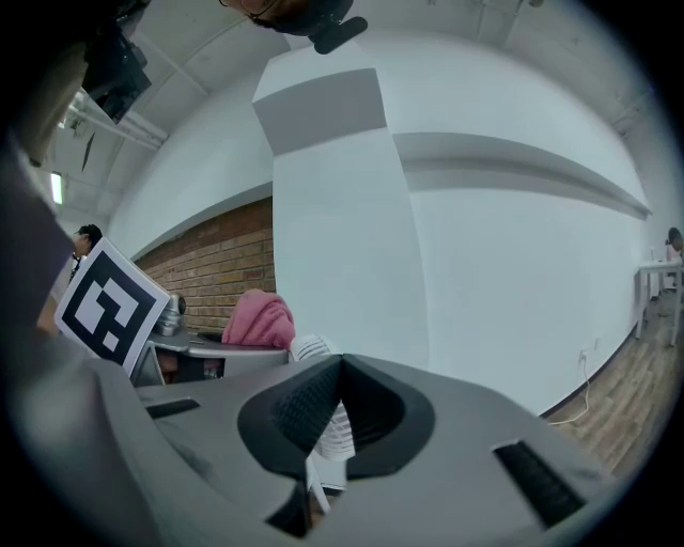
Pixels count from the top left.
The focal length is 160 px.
Under 10 inches from the camera, the spot at pixel <210, 260>? Write 1 for yes and 0 for no.

0

Estimate how far from the lens the spot at pixel <459, 183> is.

Looks like 20.3 inches.

How far does the spot at pixel <214, 354> lie from the point of view of this shot?

Around 3.8 inches.

Depth reading at the spot at pixel <211, 204>?

Depth: 23.6 inches.

Please give distance of the spot at pixel <355, 152> from the spot at pixel <211, 204>.

Just about 26.7 inches.

